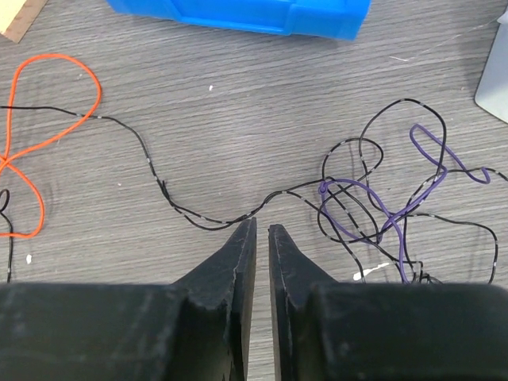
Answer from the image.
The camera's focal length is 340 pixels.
Input: I need the distance from the fingertips to the blue bin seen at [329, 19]. Tell me briefly.
Output: Looks like 12.5 cm.
Input: Suppose you drive the end effector forward by 21 cm. Would you still come up short of the wooden block seen at [12, 21]?
Output: no
Input: Does the wooden block seen at [12, 21] lie on the left-hand or right-hand side of the gripper? Answer in a sentence.
Output: That's left.
